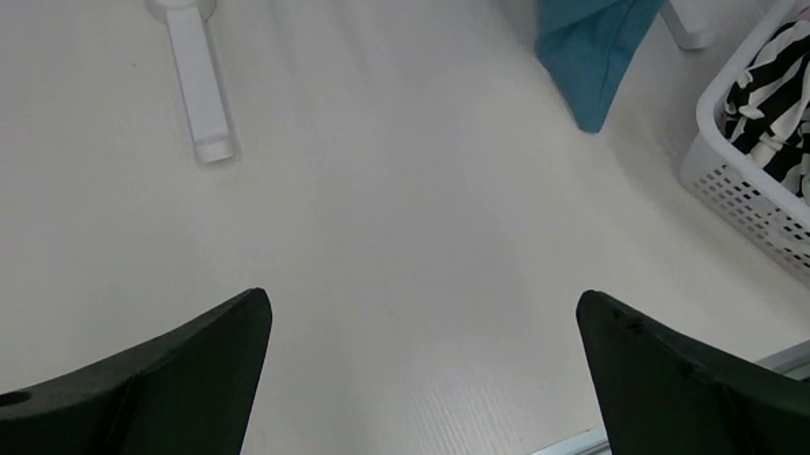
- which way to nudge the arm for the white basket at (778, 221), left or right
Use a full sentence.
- Measured against the claw, the white basket at (778, 221) lies right.
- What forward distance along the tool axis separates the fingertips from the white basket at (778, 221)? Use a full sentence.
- Measured along the approach axis, the fingertips are short of the white basket at (778, 221) by 215 mm.
